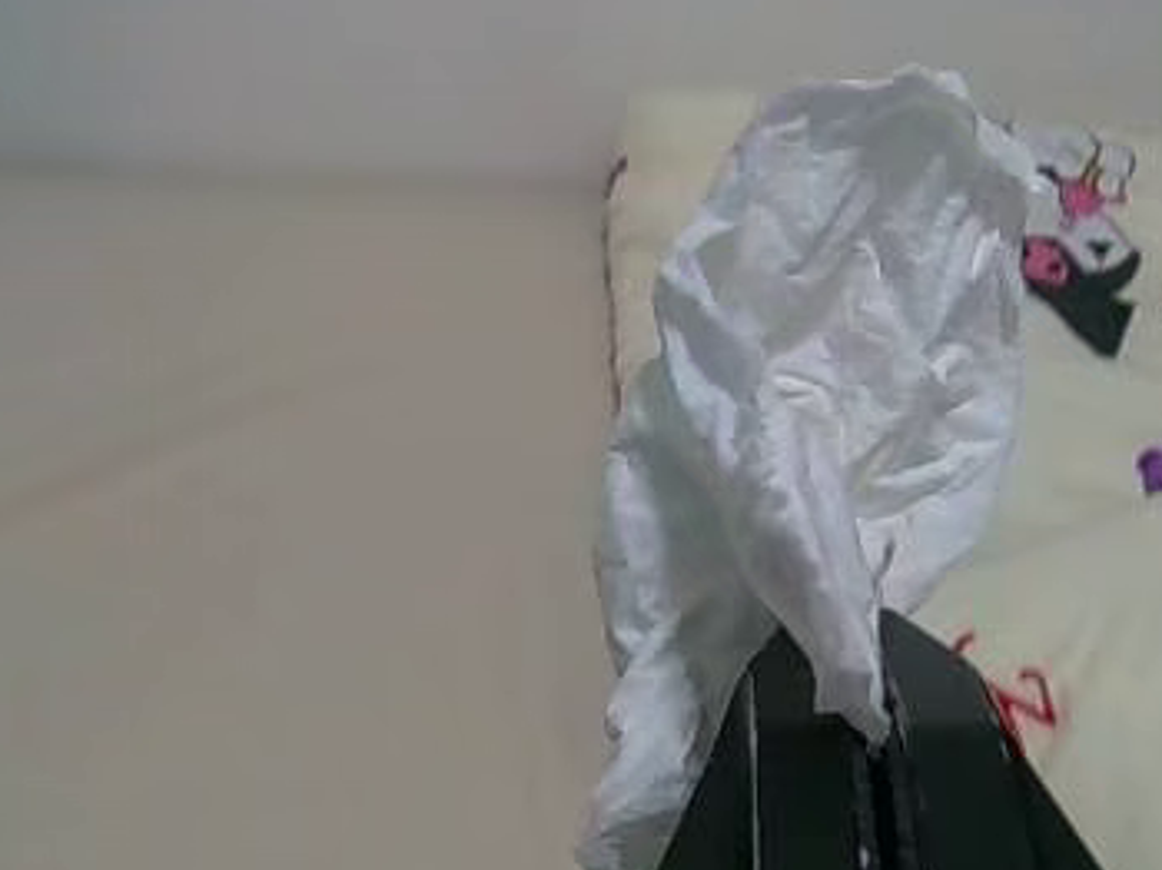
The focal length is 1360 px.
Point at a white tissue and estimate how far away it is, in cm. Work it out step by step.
Position in the image: (795, 310)
Opposite edges: (612, 442), (970, 542)
Apparent size = √((970 - 612)² + (542 - 442)²) = 372 px
Real size ≈ 3.4 cm
Depth = focal length · real size / apparent size = 1360 · 3.4 / 372 = 12.4 cm
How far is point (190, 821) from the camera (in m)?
0.539
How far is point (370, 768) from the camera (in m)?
0.573
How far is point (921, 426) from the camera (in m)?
0.122
